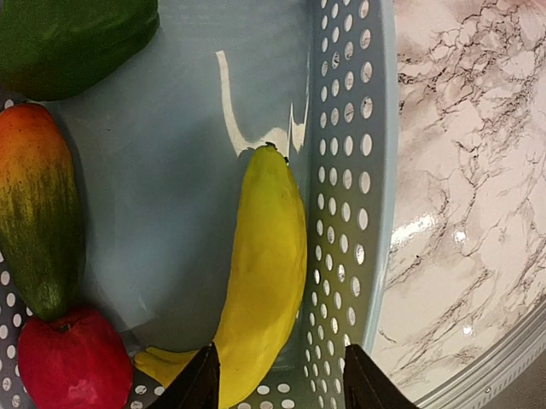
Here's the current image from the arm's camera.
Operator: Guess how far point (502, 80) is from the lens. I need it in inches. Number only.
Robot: 7.5
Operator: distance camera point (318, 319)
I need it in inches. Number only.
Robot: 6.3
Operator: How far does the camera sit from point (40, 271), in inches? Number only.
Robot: 4.4
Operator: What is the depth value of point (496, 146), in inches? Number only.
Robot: 7.9
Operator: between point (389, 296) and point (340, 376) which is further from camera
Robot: point (389, 296)
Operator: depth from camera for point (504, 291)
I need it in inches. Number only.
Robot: 9.3
